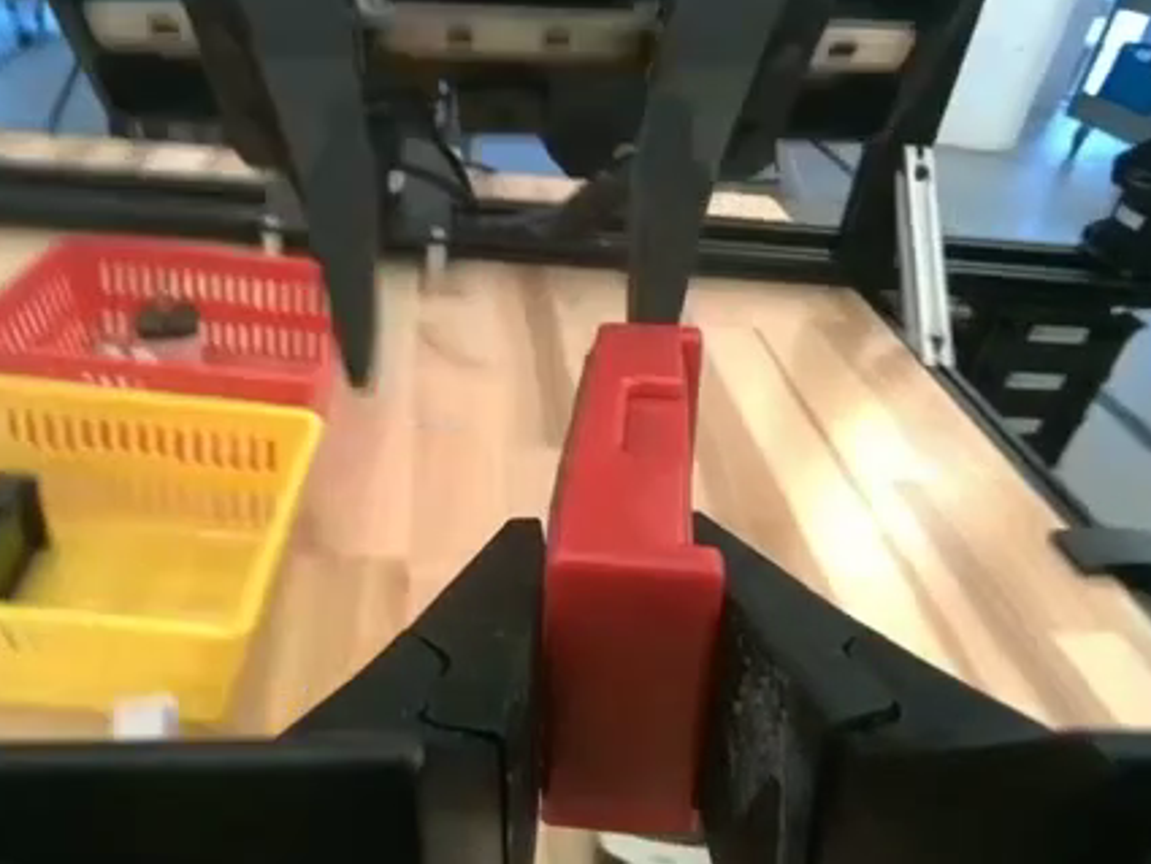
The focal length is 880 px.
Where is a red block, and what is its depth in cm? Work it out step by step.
Position in the image: (637, 580)
Edge pixels: (548, 578), (721, 580)
Apparent size = √((721 - 548)² + (580 - 578)²) = 173 px
Actual size ≈ 1.5 cm
Depth = focal length × actual size / apparent size = 880 × 1.5 / 173 = 7.6 cm
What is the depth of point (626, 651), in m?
0.079
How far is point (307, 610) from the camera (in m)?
0.327
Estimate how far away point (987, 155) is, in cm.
385.8
